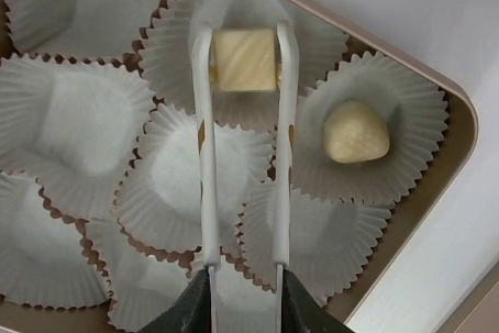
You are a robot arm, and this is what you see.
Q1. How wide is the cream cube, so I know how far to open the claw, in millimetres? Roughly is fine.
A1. 26 millimetres

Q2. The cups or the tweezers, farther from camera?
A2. the cups

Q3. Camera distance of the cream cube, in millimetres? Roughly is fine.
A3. 166 millimetres

